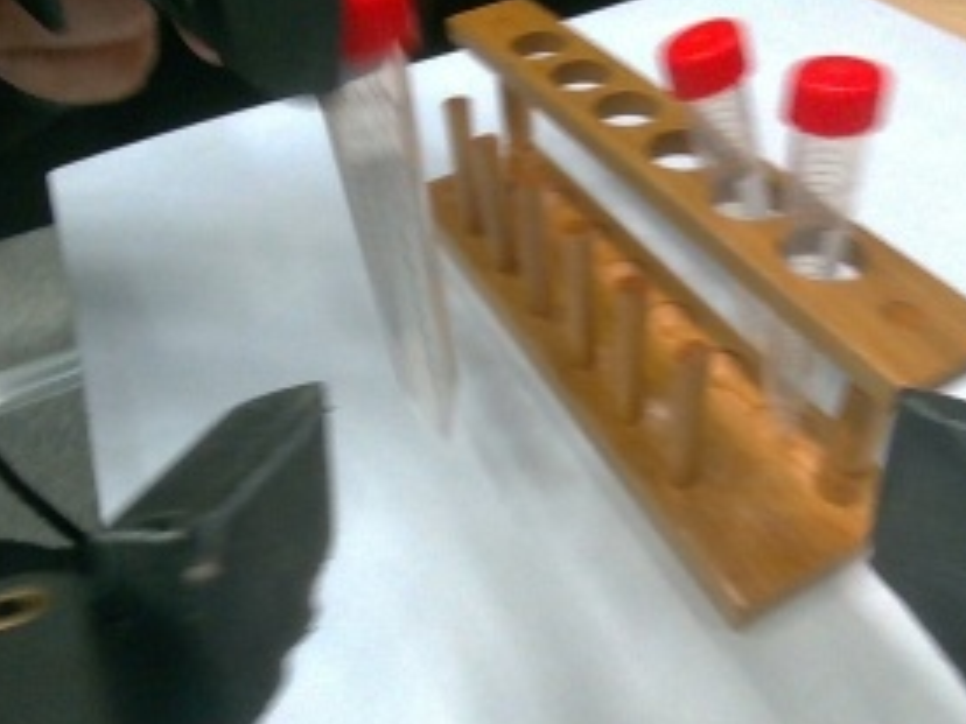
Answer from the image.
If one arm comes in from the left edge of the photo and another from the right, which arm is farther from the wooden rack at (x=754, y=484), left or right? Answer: Left.
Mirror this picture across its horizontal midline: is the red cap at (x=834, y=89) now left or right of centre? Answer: Right.
